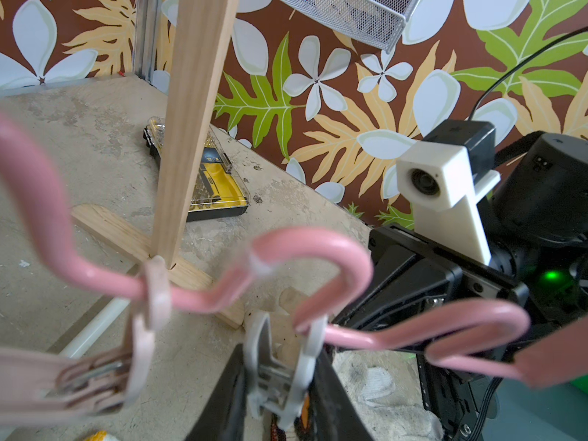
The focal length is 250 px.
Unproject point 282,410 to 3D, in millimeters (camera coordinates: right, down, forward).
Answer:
(-4, 60, 85)

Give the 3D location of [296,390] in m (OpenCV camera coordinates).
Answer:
(0.001, 0.050, 0.079)

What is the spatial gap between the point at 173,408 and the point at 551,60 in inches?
27.11

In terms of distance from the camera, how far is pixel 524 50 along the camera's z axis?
1.389 ft

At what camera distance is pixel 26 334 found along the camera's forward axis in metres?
0.19

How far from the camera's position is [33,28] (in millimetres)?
350

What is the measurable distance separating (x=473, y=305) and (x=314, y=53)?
53.7cm

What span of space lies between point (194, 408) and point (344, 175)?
1.716 ft

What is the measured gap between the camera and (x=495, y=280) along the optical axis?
0.16 m

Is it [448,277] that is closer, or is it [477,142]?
[477,142]

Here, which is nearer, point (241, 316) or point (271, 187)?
point (241, 316)

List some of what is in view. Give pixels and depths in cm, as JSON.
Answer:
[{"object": "pale grey clip", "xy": [265, 377], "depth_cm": 8.3}]

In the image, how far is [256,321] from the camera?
0.274 feet

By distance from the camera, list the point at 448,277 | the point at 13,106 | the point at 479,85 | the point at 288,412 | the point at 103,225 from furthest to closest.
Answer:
1. the point at 479,85
2. the point at 13,106
3. the point at 103,225
4. the point at 448,277
5. the point at 288,412

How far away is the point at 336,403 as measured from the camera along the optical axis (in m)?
0.07

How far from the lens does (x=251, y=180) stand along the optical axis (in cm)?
48.1

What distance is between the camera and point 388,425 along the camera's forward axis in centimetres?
29.0

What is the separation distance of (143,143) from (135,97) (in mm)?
147
